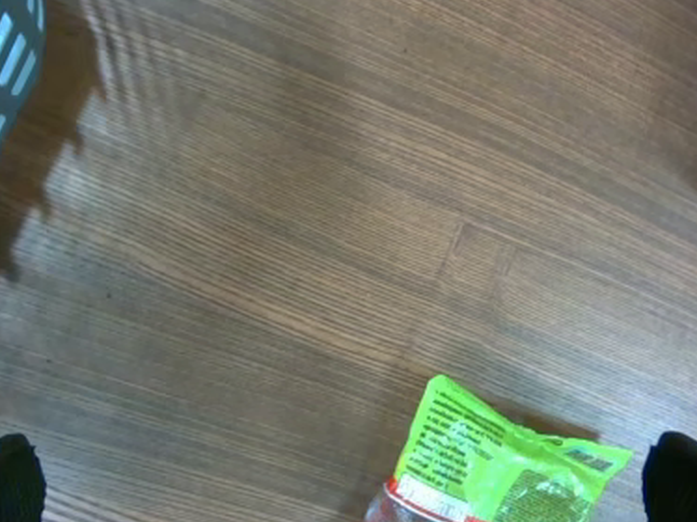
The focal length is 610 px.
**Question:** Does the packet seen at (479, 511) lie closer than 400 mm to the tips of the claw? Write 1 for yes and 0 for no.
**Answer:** 1

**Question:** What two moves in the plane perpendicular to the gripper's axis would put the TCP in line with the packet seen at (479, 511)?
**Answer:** 75 mm to the right; 206 mm down

